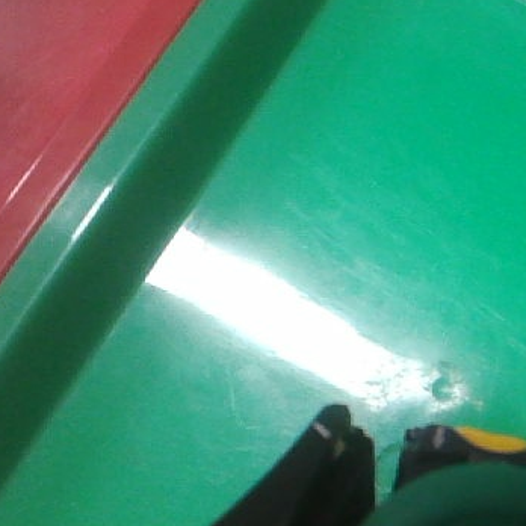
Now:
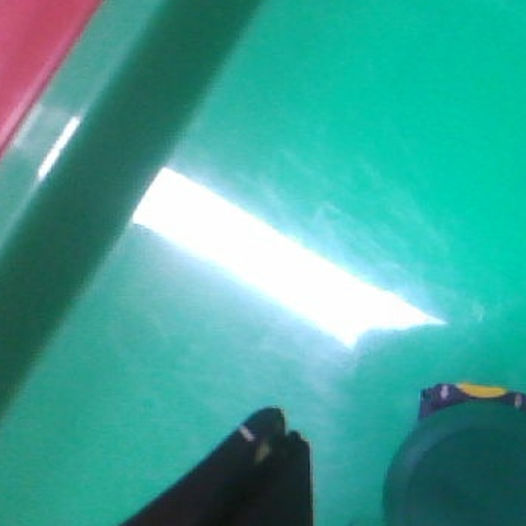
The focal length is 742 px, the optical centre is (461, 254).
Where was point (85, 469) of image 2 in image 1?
[166, 406]
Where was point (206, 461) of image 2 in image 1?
on the gripper
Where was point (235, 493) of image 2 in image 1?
on the gripper
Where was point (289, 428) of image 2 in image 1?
on the gripper
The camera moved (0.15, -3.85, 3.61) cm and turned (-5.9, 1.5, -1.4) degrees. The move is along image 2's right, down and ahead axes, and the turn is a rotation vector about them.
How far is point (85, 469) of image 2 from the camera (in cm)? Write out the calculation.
Match in image 1: (166, 406)
Lens distortion: small
Corrected for the turn = (166, 406) rotated by (5.9, -1.5, 1.4) degrees = (145, 322)
Shift in y = 322 - 469 = -147 px
Pixels from centre = 322 - 254 = 68 px
Depth = (focal length * move down - pixels from centre * move ahead) / shift = (742 * (-3.85) - 68 * 3.61) / (-147) = (-2856.7 - 245.48) / (-147) = -3102.18 / (-147) = 21.1 cm
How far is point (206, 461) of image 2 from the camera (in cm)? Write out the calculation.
Match in image 1: it moves with the camera, so can't triangulate
Estimated depth ~ 9.4 cm
